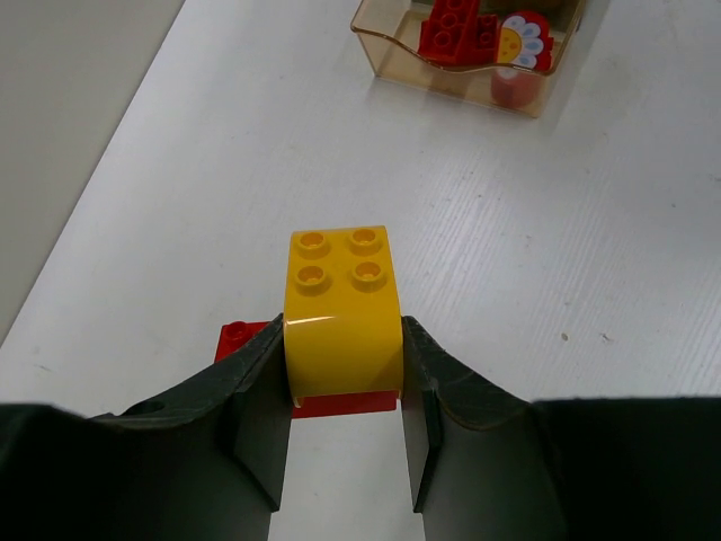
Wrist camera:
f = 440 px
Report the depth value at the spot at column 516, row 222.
0.342 meters

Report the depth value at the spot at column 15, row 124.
0.381 meters

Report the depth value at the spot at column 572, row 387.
0.310 meters

